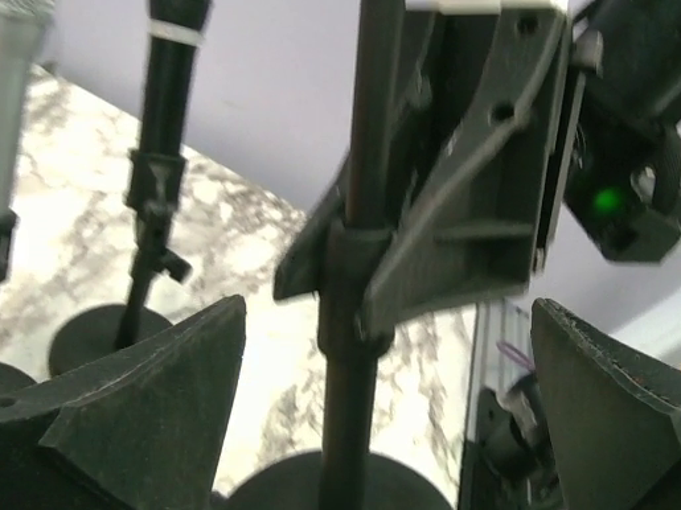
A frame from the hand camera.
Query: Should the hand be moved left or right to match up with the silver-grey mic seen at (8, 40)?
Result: left
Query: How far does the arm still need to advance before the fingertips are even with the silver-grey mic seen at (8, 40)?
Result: 18.5 centimeters
